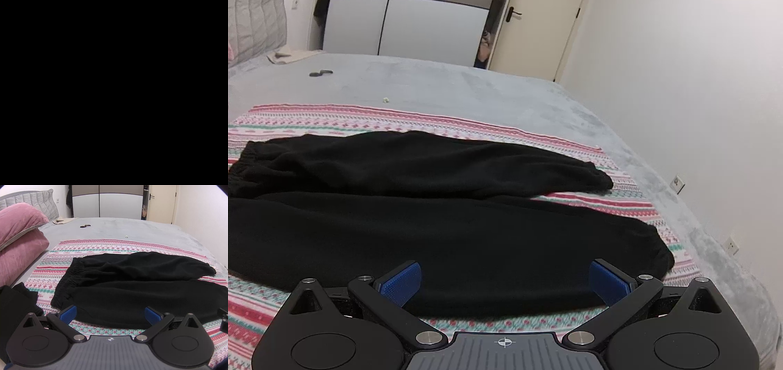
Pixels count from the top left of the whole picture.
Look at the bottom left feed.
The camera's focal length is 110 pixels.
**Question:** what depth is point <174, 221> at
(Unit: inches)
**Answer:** ~79.2 in.

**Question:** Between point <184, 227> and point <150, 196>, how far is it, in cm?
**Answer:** ~107.8 cm.

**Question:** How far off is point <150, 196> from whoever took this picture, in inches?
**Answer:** ~72.7 in.

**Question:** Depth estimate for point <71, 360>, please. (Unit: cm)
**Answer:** ~3.9 cm.

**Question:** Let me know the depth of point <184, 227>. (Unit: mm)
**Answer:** ~1695 mm.

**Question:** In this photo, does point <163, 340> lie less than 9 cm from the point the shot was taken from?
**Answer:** Yes.

